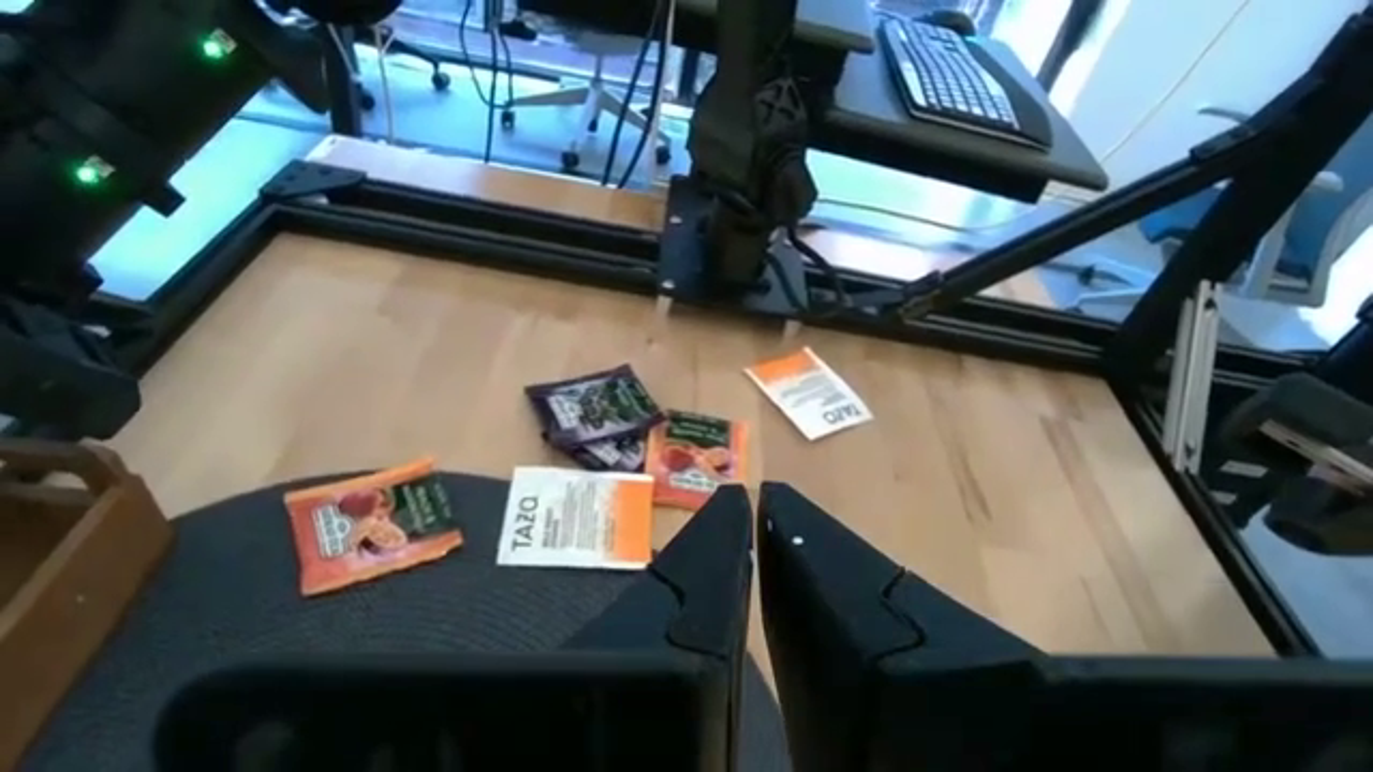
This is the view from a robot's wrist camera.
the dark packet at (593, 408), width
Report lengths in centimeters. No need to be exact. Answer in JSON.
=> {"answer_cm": 7}
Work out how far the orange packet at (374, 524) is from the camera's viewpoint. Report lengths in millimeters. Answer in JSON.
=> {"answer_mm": 365}
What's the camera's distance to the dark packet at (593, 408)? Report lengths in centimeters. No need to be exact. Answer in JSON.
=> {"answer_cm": 46}
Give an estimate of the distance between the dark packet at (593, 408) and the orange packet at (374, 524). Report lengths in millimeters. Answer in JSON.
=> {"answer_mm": 149}
